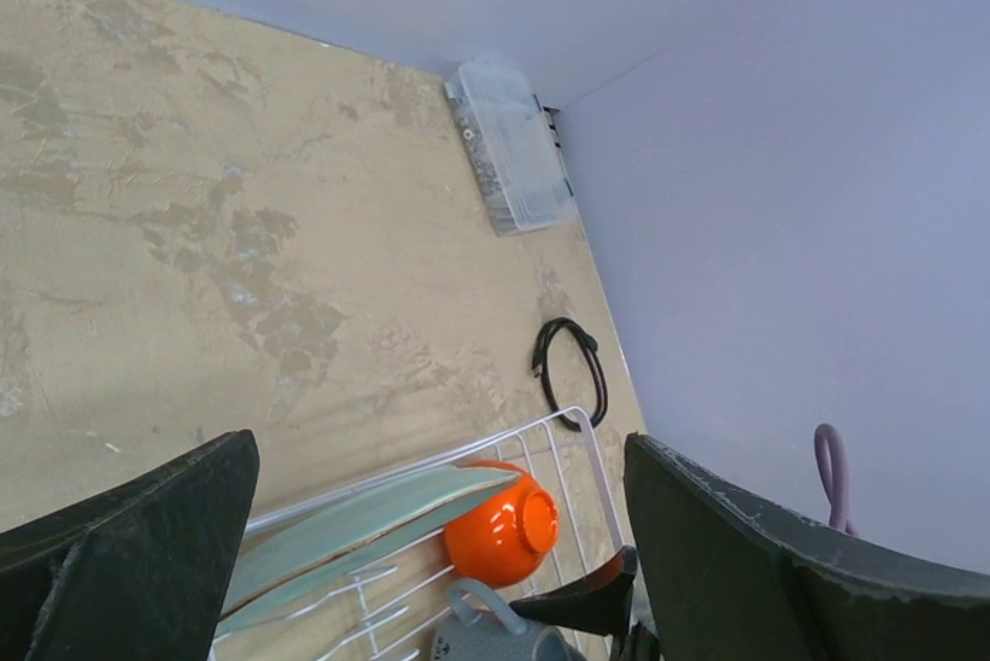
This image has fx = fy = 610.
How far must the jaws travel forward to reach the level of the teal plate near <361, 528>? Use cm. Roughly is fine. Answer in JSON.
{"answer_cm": 4}

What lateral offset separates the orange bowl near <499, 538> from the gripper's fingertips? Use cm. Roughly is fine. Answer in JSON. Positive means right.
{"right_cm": 3}

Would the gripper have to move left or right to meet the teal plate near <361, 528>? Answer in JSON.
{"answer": "left"}

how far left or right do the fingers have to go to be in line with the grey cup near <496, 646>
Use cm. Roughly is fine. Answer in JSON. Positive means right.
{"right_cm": 3}

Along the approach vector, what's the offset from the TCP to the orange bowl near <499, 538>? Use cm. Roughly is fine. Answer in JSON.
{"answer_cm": 13}

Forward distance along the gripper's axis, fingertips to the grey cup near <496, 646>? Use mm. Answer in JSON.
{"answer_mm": 48}

